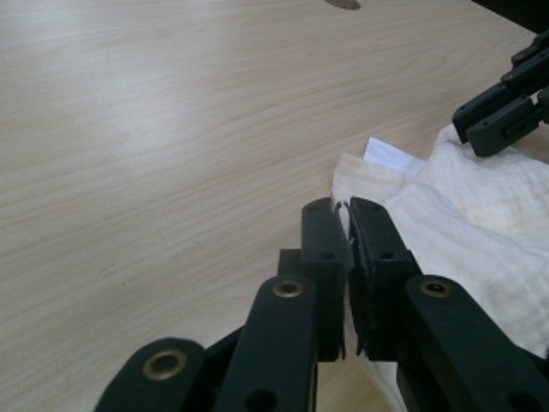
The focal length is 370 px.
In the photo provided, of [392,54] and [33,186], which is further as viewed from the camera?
[392,54]

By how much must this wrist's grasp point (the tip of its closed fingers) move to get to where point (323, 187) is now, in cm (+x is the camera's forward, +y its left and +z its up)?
(11.2, -1.1, 1.8)

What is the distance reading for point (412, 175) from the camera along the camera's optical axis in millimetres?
237

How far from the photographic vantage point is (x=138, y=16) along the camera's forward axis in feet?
1.09

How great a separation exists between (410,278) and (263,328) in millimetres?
31

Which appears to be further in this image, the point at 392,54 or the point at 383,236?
the point at 392,54

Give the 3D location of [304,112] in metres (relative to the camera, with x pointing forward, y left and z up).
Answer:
(0.274, -0.023, 0.069)

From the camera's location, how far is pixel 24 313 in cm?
15.4

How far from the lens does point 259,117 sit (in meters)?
0.26

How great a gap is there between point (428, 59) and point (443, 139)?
16.5 cm

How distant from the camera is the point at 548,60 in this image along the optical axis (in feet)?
0.73

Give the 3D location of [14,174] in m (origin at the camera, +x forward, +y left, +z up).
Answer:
(0.199, 0.131, 0.016)

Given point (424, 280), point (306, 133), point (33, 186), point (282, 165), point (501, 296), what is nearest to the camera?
point (424, 280)

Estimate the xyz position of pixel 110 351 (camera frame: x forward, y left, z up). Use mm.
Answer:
(148, 63, -56)

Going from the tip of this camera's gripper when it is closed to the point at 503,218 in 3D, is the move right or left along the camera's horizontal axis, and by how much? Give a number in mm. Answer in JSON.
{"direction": "right", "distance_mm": 106}

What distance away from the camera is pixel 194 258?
18.0 centimetres

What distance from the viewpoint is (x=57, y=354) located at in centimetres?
14.5

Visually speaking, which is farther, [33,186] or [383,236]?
[33,186]

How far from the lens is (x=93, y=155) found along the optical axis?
0.707 feet

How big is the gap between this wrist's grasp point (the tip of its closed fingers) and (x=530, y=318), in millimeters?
92

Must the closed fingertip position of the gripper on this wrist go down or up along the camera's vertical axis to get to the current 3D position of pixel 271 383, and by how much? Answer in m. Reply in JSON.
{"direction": "down", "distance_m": 0.017}

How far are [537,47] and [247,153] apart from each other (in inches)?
8.19

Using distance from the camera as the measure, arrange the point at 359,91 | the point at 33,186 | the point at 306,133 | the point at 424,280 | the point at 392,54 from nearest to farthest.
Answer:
the point at 424,280 < the point at 33,186 < the point at 306,133 < the point at 359,91 < the point at 392,54

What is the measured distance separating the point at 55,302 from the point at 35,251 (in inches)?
1.15

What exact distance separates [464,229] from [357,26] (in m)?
0.31

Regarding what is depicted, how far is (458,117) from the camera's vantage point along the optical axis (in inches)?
9.41

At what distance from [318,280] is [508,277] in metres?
0.11
